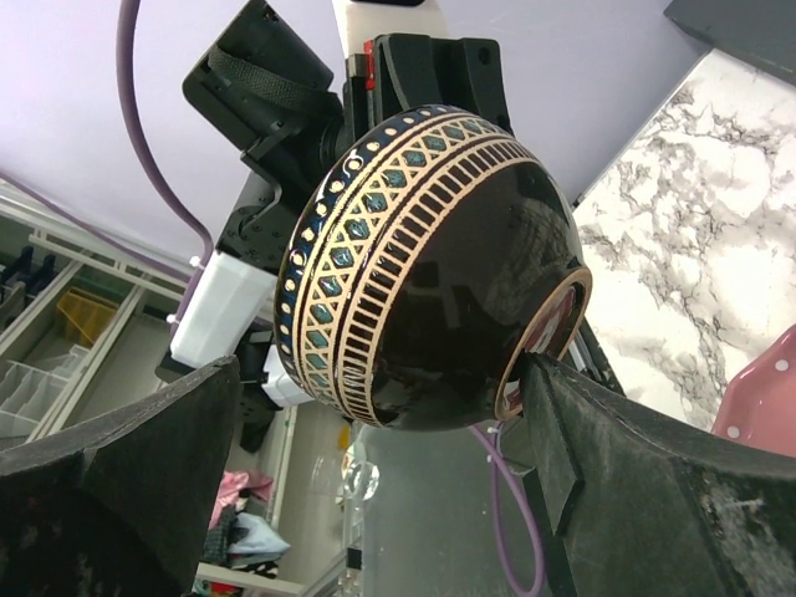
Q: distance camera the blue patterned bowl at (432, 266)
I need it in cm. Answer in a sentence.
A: Measured from the camera, the blue patterned bowl is 12.0 cm away.
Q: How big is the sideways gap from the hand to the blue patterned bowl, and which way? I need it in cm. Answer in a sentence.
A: The side offset from the fingertips to the blue patterned bowl works out to 1.3 cm right.
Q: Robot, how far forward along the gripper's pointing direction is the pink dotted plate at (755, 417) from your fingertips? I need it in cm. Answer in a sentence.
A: The along-axis distance from the fingertips to the pink dotted plate works out to 5.3 cm.
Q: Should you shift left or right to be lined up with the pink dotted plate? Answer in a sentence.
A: For alignment with the pink dotted plate, the direction of travel is right.
